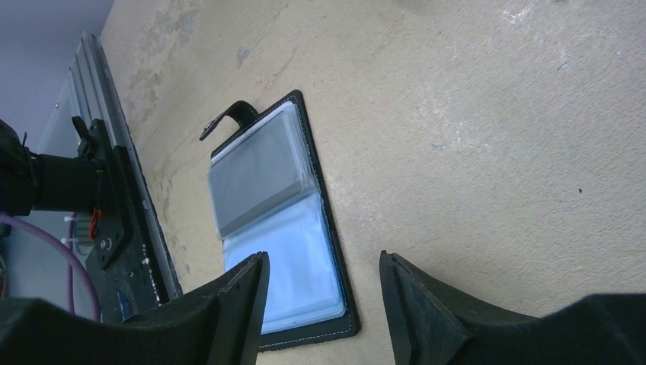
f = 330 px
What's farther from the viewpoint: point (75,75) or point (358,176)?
point (75,75)
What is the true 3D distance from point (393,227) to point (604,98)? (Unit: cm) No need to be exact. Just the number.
10
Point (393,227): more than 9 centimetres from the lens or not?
yes
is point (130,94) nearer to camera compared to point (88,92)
yes
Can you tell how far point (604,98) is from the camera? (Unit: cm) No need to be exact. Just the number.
13
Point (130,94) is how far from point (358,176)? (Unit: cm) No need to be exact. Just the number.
36
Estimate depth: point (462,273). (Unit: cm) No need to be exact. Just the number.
15
